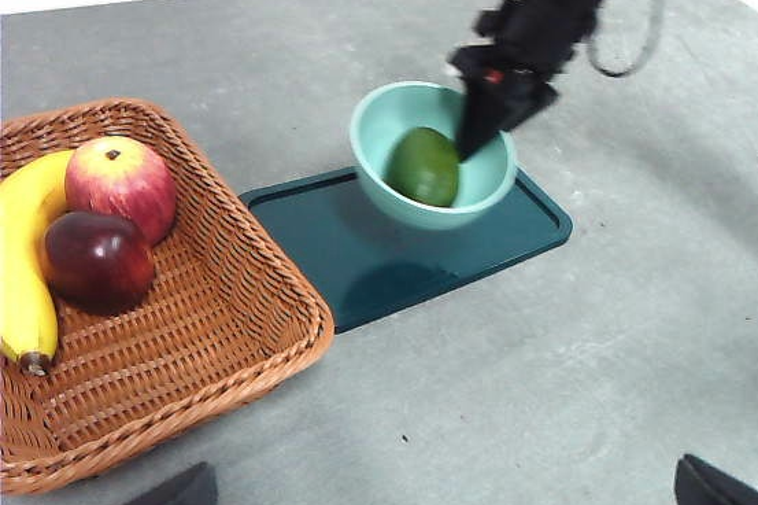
Q: how far are the fingertips from the tray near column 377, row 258 in cm? Answer in a sentence. -> The gap from the gripper tips to the tray is around 39.6 cm.
How far forward, along the gripper's axis, is the bowl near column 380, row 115 from the tips of the jaws in cm? Answer in a sentence. -> The forward offset of the bowl from the gripper's fingertips along the gripper's pointing direction is 40.6 cm.
Quick one: is the banana leftward of the tool tip? -> yes
If I want the fingers aimed exactly at the bowl, how do I shift them without going forward in cm? Answer in a sentence. -> Centering the claw on the bowl means moving it 5.4 cm left and 5.4 cm up.
What forward distance along the approach axis separates the fingertips from the avocado in cm? Answer in a sentence. -> Projected onto the approach axis, the distance from the fingertips to the avocado comes to 38.4 cm.
